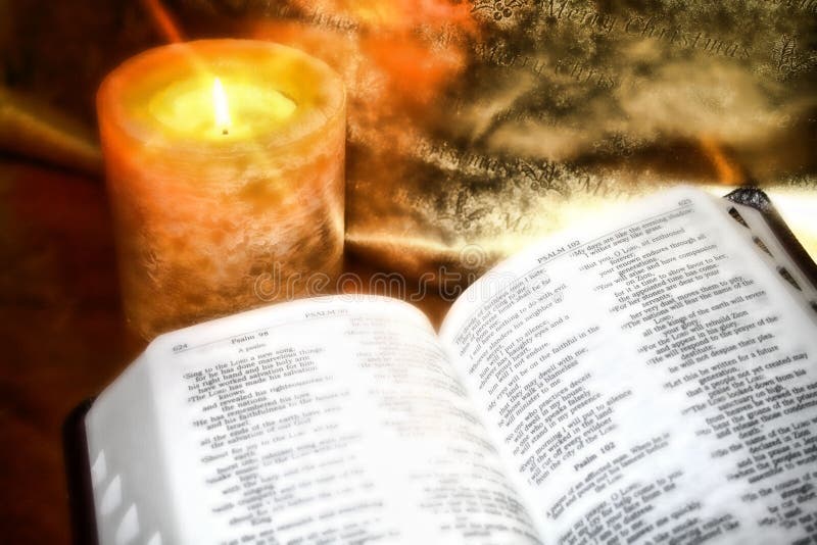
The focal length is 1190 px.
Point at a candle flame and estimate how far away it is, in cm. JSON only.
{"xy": [221, 107], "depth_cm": 36.3}
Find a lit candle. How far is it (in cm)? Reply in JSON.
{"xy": [222, 177], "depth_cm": 34.0}
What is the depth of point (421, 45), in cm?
39.7
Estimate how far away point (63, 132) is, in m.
0.448
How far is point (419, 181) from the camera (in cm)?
42.6
